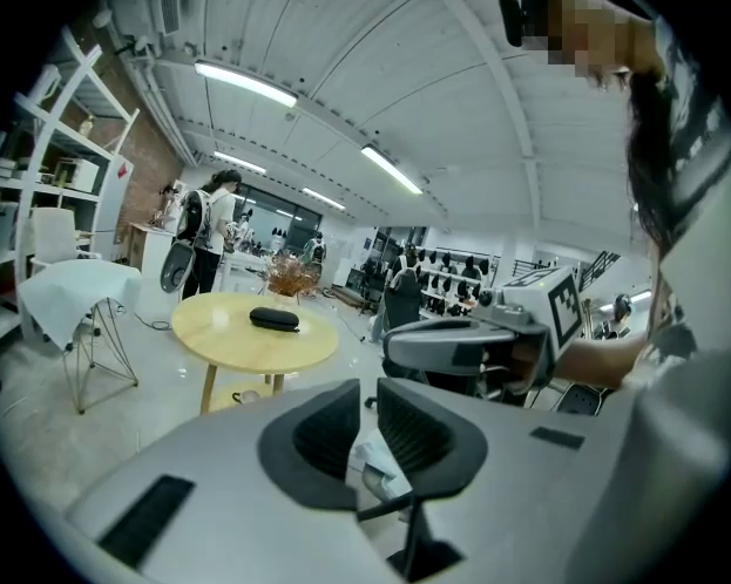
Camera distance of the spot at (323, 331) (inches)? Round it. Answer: Approximately 27 in
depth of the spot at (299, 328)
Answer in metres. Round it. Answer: Approximately 0.63 m
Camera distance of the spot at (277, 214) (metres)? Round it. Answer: Approximately 4.93 m
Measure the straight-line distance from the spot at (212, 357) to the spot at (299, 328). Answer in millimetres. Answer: Approximately 334 mm
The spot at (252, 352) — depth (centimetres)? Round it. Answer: Approximately 39 cm
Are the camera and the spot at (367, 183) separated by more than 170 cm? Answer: Yes
